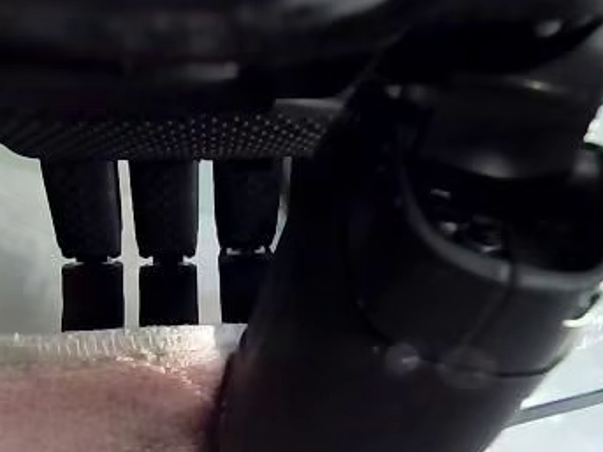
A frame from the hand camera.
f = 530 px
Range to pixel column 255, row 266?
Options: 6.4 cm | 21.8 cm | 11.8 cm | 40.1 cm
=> 11.8 cm
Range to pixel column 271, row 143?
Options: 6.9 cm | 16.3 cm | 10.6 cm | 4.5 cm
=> 6.9 cm
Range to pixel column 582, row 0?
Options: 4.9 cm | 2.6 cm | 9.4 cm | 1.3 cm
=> 4.9 cm
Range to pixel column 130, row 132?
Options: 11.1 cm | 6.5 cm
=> 6.5 cm
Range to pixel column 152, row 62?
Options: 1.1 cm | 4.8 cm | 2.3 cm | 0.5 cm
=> 4.8 cm
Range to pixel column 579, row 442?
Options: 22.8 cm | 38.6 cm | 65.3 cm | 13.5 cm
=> 22.8 cm
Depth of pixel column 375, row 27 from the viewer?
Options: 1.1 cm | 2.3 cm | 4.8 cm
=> 4.8 cm
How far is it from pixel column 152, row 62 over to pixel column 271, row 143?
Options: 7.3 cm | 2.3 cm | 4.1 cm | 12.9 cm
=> 2.3 cm
